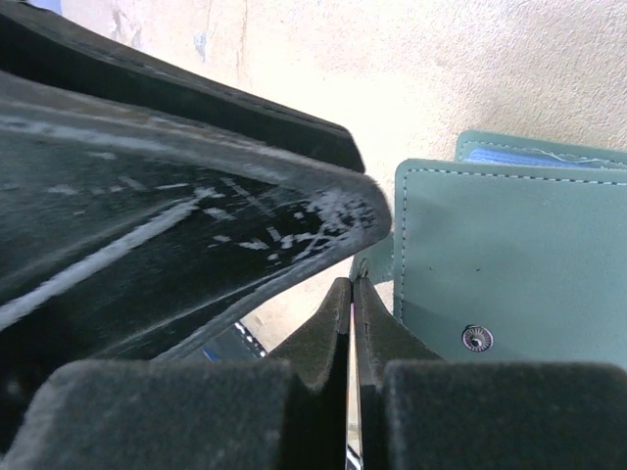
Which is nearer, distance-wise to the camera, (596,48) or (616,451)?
(616,451)

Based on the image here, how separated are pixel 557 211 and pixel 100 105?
0.10 m

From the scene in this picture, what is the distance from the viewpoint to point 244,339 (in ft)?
1.07

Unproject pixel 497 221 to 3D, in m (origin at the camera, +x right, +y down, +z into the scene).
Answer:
(0.048, -0.003, 0.108)

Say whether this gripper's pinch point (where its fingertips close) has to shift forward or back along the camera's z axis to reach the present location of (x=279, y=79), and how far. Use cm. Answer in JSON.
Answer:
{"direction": "forward", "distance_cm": 7.6}

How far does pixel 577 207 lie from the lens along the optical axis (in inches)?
3.82

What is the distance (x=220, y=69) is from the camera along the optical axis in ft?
0.88

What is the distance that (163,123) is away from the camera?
6.7 cm

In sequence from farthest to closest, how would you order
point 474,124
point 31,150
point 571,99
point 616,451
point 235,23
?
point 235,23, point 474,124, point 571,99, point 31,150, point 616,451

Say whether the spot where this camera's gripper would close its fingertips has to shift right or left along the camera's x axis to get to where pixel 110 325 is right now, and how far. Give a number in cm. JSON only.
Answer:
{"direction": "left", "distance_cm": 5.0}

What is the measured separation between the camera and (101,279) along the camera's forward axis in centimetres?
7.4

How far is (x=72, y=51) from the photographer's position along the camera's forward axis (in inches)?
3.45

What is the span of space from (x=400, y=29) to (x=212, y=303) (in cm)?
13.1

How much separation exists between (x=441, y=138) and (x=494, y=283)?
0.07m

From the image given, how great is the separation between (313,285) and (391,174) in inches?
3.54

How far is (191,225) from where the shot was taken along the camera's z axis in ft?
0.24

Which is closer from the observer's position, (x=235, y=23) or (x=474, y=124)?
(x=474, y=124)

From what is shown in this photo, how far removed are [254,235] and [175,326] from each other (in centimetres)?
2.3

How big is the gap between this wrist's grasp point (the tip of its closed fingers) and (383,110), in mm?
76

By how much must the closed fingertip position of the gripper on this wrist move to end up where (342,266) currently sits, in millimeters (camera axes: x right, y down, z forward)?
(2, -1, 72)

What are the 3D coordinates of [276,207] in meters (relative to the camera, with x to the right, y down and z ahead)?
(-0.006, -0.005, 0.074)

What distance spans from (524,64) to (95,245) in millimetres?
127

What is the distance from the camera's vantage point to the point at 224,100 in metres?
0.10

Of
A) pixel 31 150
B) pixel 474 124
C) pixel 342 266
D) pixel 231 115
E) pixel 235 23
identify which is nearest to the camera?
pixel 31 150

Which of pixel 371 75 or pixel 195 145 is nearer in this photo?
pixel 195 145

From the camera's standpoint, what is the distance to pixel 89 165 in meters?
0.07

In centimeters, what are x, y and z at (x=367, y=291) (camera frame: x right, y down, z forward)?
(1.6, 1.7, 12.5)
